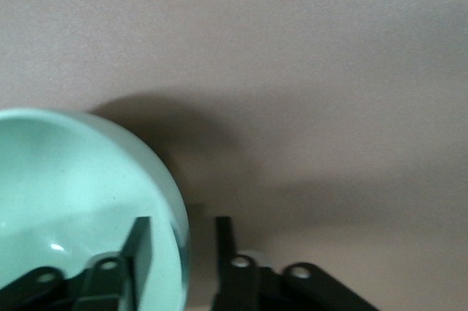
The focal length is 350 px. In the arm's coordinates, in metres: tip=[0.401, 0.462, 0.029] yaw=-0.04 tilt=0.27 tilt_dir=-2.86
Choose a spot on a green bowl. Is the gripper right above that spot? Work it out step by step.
Green bowl: pixel (35, 197)
Spot straight below the gripper: (201, 201)
Error right in the image ~ -0.083 m
Error up in the image ~ 0.009 m
Image right, in the arm's axes = (cos(yaw), sin(yaw)) = (cos(-0.04), sin(-0.04)) = (0.999, -0.040)
Image up, in the arm's axes = (-sin(yaw), cos(yaw)) = (0.040, 0.999)
Move = error right * image right + error up * image up = -0.083 * (0.999, -0.040) + 0.009 * (0.040, 0.999) = (-0.083, 0.012) m
Target = tip + move = (0.401, 0.462) + (-0.083, 0.012) = (0.318, 0.474) m
Distance to move = sqrt((-0.083)**2 + 0.012**2) = 0.084 m
Lined up (within 0.02 m)? 0.084 >= 0.02, so no
